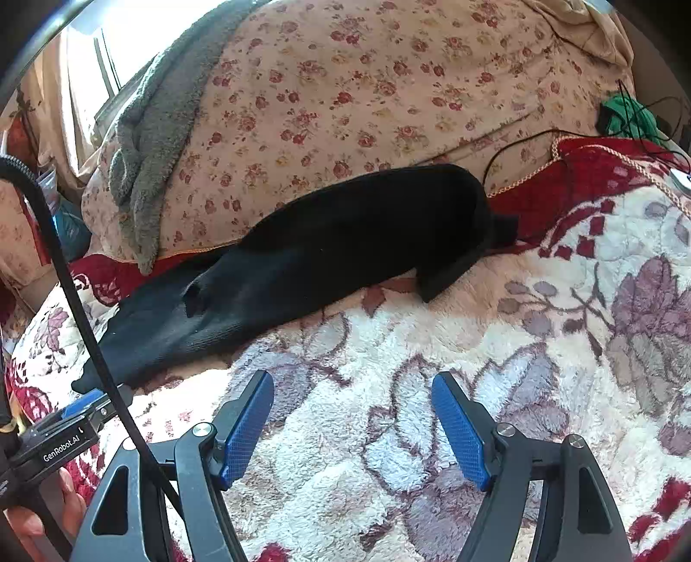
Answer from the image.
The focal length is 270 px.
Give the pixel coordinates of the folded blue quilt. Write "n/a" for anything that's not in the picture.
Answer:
n/a
Locate a plush floral blanket and estimate the distance from the camera (millimeters). Write "n/a" for anything that's not in the picture.
Answer:
432,346, 180 millimetres
Where along the depth axis is the grey towel, counting from the camera? Answer in a sentence. Write "n/a" for anything that's not in the picture.
Answer:
I'd estimate 385 millimetres.
Give me the range from the camera to the surface at 189,297. Tell me briefly.
Answer:
261 millimetres, roughly.
Is the rose-print quilt at 346,95 less than 200 millimetres out from the lens? Write "n/a" for anything that's not in the picture.
Answer:
no
